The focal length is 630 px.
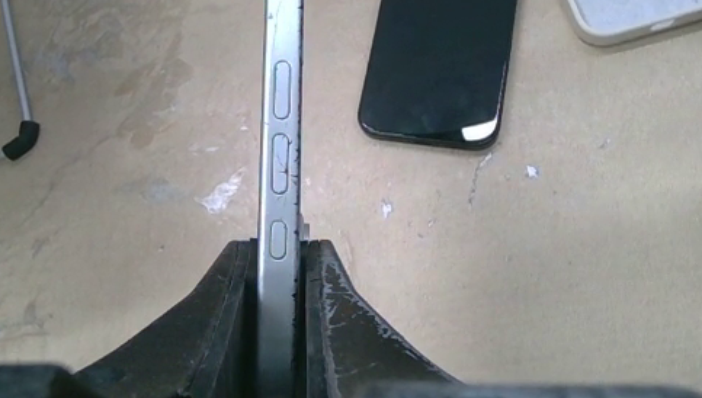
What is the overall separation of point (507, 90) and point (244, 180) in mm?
142

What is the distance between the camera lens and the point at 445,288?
0.291 m

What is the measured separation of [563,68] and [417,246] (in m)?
0.115

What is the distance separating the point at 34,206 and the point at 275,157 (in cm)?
28.2

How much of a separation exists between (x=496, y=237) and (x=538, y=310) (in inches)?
1.43

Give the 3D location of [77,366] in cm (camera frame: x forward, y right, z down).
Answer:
(31.0, -13.6, 8.3)

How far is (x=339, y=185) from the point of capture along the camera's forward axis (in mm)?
315

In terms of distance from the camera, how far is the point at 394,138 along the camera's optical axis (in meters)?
0.313

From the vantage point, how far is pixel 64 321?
318 millimetres

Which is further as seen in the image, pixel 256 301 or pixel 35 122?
pixel 35 122

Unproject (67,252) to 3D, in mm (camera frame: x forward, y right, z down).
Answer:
(330, -152, 28)

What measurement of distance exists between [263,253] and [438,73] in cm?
22.6

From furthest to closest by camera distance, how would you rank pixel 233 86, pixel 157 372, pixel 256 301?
pixel 233 86
pixel 256 301
pixel 157 372

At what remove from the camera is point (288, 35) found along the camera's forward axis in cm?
11.7

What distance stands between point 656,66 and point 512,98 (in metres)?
0.069

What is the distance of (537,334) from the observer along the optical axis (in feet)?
0.915

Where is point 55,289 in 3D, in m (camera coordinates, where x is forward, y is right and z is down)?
(0.324, -0.155, 0.048)

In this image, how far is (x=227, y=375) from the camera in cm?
8.7

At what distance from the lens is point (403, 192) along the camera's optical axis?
30.8cm

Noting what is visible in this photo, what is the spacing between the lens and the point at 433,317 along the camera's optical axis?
288 mm

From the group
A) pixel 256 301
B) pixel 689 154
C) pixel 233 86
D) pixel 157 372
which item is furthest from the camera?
pixel 233 86

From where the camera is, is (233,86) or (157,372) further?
(233,86)

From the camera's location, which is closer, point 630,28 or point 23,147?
point 630,28
